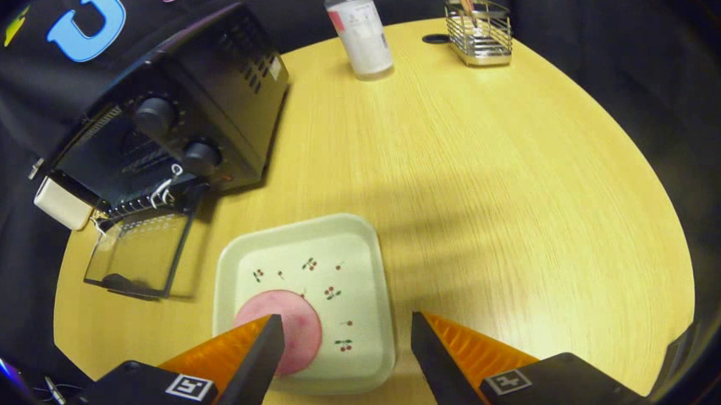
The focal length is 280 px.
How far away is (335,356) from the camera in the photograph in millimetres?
169

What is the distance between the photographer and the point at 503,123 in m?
0.248

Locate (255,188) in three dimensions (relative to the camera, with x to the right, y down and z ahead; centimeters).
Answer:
(-12.0, -1.9, 30.1)

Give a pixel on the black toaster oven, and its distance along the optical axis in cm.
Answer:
[174, 114], 18.0 cm

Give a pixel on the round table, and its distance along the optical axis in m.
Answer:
(471,174), 0.225 m

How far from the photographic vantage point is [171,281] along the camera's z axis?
0.199 metres

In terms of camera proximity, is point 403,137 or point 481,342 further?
point 403,137

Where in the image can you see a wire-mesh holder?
[479, 30]

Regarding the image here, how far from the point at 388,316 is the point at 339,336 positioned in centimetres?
4.0

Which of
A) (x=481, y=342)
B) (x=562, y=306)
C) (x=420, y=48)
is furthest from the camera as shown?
(x=420, y=48)

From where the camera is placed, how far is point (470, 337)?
0.345 ft

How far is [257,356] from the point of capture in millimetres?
96

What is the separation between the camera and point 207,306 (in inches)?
8.91

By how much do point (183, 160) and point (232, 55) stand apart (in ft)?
0.445

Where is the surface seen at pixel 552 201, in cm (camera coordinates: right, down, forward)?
(15.6, -0.2, 18.7)

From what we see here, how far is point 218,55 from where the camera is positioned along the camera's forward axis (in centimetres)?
20.3

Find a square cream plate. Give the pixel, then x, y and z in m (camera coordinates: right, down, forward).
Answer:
(335, 267), at (-0.019, 0.059, 0.211)

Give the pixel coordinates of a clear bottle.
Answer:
(359, 25)

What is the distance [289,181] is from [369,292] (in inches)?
6.41

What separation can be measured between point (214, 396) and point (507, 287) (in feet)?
0.595

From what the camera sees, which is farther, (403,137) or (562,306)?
(403,137)

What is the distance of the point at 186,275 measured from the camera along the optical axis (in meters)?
0.259
